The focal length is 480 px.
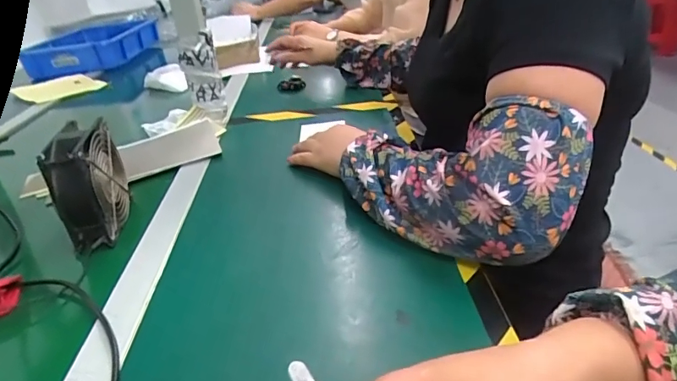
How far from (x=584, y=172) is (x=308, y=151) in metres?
0.346

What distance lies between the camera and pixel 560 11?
17.48 inches

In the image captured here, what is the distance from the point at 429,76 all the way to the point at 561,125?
24.9cm

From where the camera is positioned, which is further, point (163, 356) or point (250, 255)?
point (250, 255)

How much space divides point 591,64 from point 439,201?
7.10 inches

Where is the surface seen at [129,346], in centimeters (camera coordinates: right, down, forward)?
(-16.9, 12.7, 38.5)

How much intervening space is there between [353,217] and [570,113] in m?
0.241

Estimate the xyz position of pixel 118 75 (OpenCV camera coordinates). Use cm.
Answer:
(-70.6, -36.7, 152.3)

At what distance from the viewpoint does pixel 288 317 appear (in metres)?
0.445

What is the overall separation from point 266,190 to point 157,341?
276 millimetres

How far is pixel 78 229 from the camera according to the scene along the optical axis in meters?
0.542

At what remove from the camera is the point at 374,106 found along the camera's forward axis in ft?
2.875

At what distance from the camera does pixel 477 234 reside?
0.411 metres

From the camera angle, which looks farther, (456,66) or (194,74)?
(194,74)

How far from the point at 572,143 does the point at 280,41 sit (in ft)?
2.354

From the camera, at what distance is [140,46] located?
162.2 centimetres

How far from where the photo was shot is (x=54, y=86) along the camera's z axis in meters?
1.323

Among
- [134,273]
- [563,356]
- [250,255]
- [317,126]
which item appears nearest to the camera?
[563,356]

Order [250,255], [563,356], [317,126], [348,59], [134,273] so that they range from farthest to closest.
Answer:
1. [348,59]
2. [317,126]
3. [250,255]
4. [134,273]
5. [563,356]

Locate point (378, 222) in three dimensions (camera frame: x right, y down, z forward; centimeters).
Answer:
(4.3, 3.4, 51.2)

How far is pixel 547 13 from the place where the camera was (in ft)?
1.453

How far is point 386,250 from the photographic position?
48.1 cm
